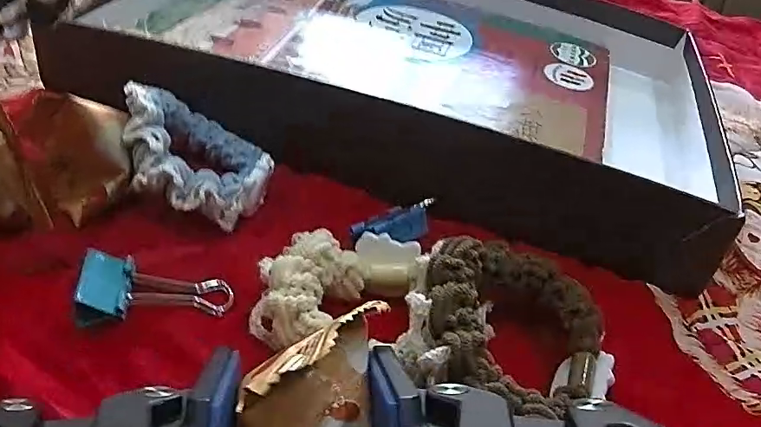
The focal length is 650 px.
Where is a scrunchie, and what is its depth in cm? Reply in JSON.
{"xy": [229, 194], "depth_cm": 22.5}
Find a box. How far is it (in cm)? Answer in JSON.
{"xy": [556, 119], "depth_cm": 30.1}
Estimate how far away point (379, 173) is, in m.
0.246
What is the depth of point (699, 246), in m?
0.202
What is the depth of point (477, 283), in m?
0.186
